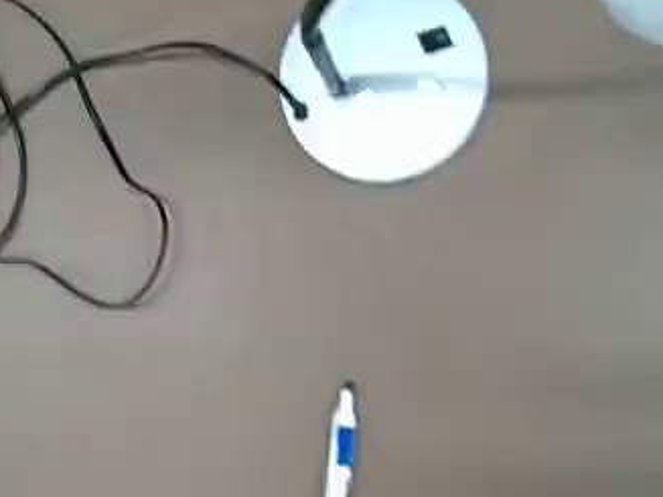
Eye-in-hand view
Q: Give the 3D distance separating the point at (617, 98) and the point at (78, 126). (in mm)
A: Somewhere around 374 millimeters.
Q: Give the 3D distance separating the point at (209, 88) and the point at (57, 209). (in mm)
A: Somewhere around 141 millimeters.
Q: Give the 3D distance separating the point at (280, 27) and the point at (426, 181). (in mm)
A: Somewhere around 150 millimeters.
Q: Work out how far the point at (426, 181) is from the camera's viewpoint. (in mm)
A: About 558 millimeters from the camera.
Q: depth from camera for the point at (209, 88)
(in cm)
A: Approximately 57.2 centimeters.
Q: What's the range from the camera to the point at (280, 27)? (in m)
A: Looks like 0.575 meters.
